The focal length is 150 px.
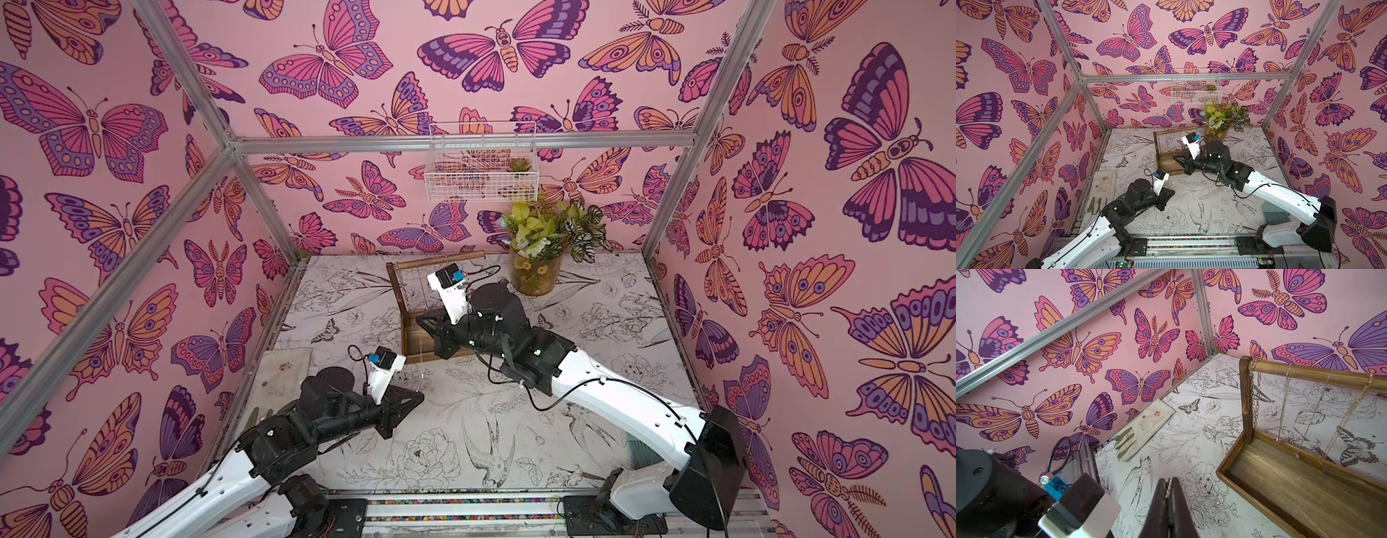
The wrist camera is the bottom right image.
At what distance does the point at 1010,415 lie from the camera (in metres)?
0.477

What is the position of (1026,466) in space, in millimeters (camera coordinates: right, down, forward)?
(-524, 228, 562)

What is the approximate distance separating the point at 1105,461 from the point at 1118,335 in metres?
0.433

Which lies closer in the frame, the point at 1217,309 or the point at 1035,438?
the point at 1035,438

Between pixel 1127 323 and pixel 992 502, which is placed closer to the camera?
pixel 992 502

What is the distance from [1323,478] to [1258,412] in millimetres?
195

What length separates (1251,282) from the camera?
0.478m

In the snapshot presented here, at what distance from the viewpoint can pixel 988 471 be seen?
127 millimetres

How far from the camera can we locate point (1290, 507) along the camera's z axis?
30.1 centimetres

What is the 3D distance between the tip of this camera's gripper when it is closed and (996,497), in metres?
0.154

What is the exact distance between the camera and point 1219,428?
0.474 meters

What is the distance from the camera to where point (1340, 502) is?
0.281 meters

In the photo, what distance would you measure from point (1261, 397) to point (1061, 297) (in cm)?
66.7

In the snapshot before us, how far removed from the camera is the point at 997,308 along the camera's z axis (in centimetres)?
38.0

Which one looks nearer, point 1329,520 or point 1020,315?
point 1329,520

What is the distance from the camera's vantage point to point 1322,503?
288mm

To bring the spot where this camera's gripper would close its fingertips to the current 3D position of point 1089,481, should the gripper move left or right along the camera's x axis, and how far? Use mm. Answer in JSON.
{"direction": "left", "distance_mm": 67}

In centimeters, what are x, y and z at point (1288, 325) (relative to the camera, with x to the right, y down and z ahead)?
(37.2, -21.8, 46.5)

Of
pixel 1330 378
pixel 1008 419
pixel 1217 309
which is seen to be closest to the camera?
pixel 1330 378

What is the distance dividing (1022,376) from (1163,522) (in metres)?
0.595

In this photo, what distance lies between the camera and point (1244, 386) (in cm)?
28.6

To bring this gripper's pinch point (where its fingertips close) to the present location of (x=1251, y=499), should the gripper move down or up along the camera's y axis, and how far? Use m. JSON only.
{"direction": "down", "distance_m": 0.134}

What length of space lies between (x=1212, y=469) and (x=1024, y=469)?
2.224ft

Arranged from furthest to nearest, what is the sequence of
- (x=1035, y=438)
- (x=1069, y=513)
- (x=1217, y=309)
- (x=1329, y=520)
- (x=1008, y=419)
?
(x=1217, y=309) → (x=1035, y=438) → (x=1008, y=419) → (x=1329, y=520) → (x=1069, y=513)

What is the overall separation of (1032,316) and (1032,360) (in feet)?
0.383

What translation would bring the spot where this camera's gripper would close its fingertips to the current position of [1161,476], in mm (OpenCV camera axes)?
(-19, 156, 348)

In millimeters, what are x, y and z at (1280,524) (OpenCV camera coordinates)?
(207, 213, 277)
